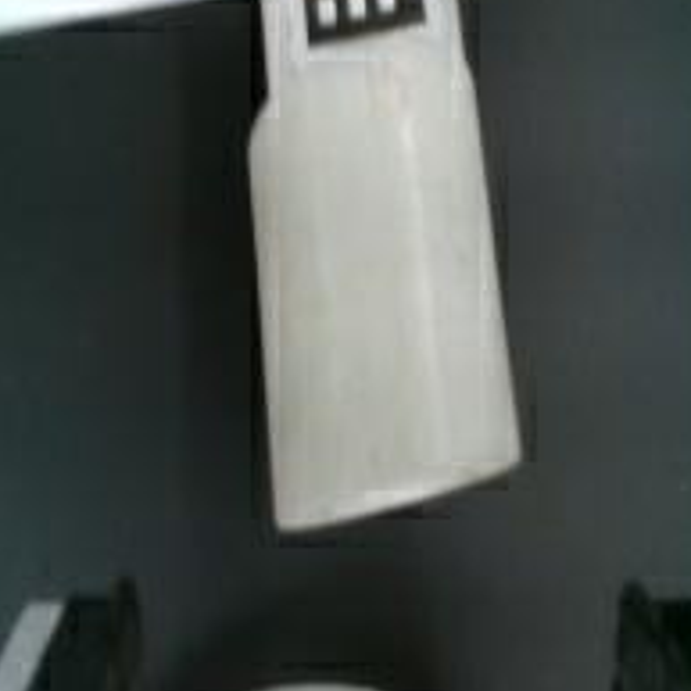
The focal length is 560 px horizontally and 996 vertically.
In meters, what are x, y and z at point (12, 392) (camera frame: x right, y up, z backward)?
(-0.070, -0.006, -0.119)

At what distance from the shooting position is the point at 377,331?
0.08m

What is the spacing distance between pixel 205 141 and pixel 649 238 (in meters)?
0.10

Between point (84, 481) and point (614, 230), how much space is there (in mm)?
122

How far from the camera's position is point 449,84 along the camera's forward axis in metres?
0.09

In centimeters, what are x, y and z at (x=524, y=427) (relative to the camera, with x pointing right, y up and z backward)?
(4.1, -1.1, -12.9)

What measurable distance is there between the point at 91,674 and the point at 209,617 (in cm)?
5.2

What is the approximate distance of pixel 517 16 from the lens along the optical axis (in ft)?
0.43

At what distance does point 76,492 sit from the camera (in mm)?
120

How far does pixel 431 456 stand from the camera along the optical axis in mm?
81

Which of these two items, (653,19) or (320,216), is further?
(653,19)

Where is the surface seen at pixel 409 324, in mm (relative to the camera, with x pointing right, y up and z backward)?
(9, 2, -83)

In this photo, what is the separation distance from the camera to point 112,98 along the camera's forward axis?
0.12 meters

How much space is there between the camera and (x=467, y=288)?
0.09 meters

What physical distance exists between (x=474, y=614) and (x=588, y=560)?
27 millimetres

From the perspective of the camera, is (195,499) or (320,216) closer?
(320,216)

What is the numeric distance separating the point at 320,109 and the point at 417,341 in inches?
0.98

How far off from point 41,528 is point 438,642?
86 millimetres

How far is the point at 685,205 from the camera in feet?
0.44

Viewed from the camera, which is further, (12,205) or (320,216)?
(12,205)

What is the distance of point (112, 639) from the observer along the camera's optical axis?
0.07 m
